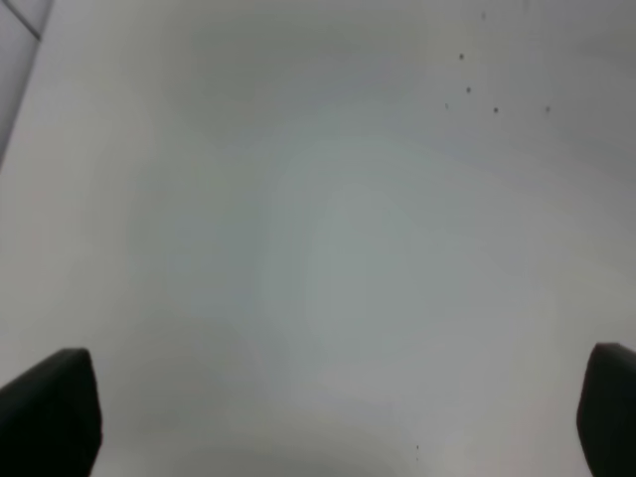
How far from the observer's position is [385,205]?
40.0 centimetres

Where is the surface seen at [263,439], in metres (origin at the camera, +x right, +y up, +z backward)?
(-0.032, -0.124, -0.368)

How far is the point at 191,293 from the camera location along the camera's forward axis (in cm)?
40.0

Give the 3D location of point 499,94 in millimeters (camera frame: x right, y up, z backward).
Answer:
(123, 95, -411)

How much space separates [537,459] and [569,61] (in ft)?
0.84

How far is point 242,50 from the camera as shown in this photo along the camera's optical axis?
44.6 cm

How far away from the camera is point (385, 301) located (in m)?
0.38

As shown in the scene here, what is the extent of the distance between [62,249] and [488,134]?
300mm

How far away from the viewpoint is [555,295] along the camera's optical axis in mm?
370

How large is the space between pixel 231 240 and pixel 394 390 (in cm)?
14.3

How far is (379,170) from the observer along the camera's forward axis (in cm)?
40.7

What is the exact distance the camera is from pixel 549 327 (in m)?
0.36

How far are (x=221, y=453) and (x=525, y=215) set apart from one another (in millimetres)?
240

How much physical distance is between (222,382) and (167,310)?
0.198 feet

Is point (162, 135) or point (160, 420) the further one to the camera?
point (162, 135)

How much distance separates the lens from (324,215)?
0.40 meters

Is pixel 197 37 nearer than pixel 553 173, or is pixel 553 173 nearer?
pixel 553 173

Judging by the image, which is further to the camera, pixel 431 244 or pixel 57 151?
pixel 57 151

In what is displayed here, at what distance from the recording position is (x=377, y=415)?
36.3cm

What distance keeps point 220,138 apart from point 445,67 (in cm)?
16.5

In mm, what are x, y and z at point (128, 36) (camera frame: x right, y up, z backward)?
(-143, 151, -463)
